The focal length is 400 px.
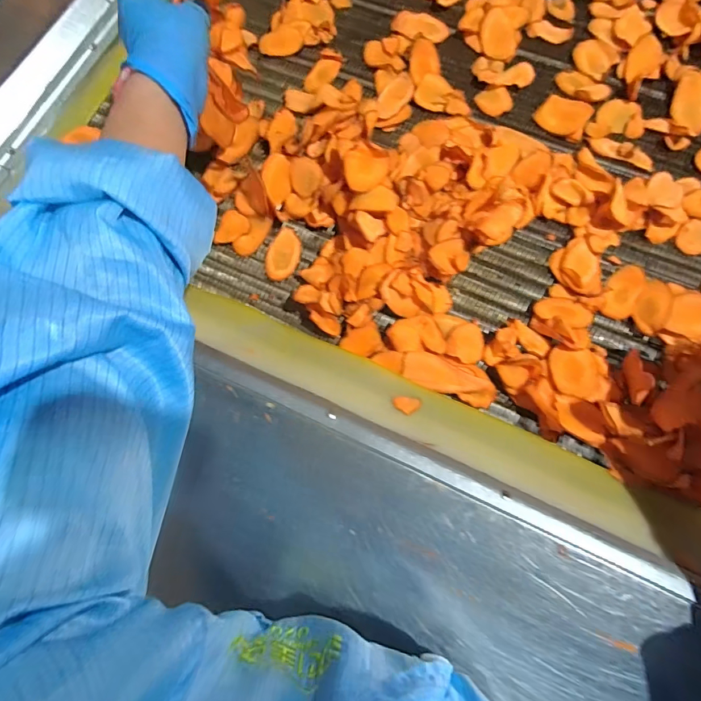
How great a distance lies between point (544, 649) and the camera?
12.33 inches

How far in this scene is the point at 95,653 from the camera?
160mm

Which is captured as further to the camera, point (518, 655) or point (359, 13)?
point (359, 13)

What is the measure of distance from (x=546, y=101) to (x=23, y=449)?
0.556 metres

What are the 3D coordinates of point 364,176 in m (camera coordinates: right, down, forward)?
(0.016, -0.181, 0.406)

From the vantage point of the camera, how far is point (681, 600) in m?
0.306

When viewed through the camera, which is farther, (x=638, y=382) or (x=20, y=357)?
(x=638, y=382)

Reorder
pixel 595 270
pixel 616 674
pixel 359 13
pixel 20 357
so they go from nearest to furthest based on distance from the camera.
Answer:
pixel 20 357
pixel 616 674
pixel 595 270
pixel 359 13

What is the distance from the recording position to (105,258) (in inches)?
9.76

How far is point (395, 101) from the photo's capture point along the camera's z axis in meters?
0.452

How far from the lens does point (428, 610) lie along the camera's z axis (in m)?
0.327

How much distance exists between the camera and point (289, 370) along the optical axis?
394mm

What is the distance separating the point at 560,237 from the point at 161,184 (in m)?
0.381

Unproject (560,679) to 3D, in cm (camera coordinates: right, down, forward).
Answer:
(15.6, 24.2, 30.7)

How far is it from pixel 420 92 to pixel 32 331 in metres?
0.454

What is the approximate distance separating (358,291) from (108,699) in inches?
13.10

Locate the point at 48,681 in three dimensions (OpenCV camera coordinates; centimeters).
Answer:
(-9.8, 10.7, 14.8)

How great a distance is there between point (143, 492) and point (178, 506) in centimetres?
13.6

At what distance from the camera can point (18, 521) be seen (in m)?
0.176

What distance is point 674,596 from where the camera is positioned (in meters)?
0.308

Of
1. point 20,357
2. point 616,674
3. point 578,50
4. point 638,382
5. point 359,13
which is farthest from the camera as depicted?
point 359,13

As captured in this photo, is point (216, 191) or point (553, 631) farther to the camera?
point (216, 191)

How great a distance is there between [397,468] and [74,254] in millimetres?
276
